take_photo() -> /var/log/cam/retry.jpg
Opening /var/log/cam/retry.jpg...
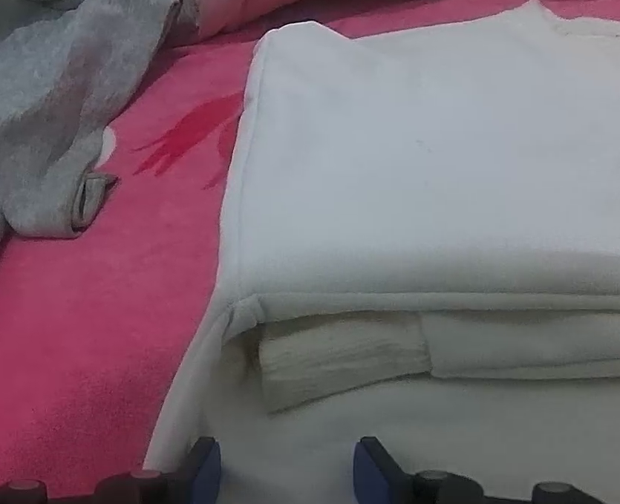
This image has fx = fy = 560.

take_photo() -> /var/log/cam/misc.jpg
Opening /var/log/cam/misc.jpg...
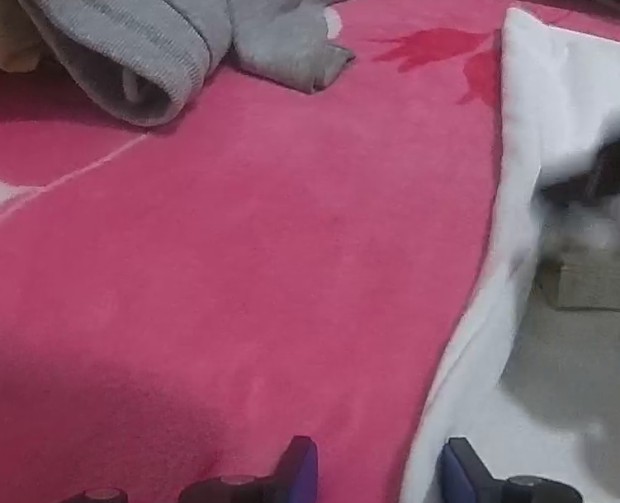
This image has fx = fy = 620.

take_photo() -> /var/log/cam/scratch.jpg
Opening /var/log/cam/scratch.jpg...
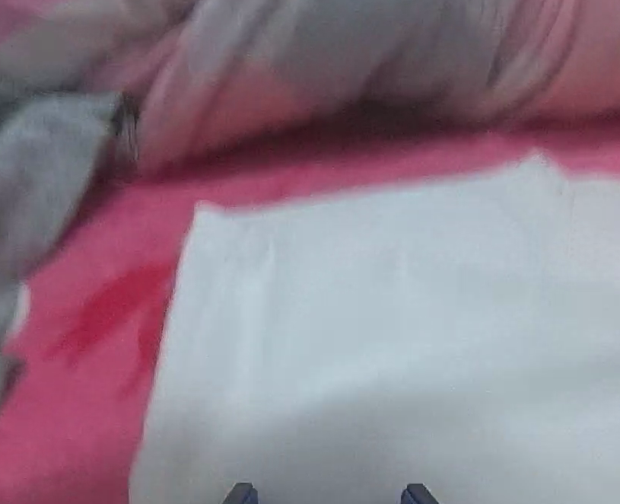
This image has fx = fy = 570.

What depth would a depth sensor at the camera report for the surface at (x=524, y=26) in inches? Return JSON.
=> {"answer_in": 11.0}
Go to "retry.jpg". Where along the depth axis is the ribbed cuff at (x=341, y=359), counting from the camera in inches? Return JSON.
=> {"answer_in": 7.0}
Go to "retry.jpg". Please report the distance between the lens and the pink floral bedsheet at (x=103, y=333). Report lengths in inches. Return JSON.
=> {"answer_in": 8.7}
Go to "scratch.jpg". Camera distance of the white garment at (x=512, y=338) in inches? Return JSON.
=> {"answer_in": 7.4}
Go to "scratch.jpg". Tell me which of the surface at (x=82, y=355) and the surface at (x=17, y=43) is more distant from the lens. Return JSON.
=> {"answer": "surface at (x=17, y=43)"}
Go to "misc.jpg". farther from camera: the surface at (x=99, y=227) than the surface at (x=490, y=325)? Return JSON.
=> {"answer": true}
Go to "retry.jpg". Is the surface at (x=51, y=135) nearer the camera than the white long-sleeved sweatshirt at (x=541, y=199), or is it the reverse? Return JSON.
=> {"answer": "white long-sleeved sweatshirt at (x=541, y=199)"}
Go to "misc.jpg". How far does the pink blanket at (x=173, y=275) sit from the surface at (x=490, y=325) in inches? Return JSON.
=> {"answer_in": 4.1}
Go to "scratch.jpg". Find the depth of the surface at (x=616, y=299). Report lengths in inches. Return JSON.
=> {"answer_in": 7.7}
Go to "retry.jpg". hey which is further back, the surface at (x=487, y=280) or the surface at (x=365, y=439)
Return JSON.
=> {"answer": "surface at (x=487, y=280)"}
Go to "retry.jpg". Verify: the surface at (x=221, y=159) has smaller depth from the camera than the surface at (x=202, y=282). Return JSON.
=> {"answer": false}
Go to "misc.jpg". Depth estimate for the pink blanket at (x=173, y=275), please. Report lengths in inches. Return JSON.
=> {"answer_in": 8.1}
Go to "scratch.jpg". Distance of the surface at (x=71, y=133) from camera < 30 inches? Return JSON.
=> {"answer": true}
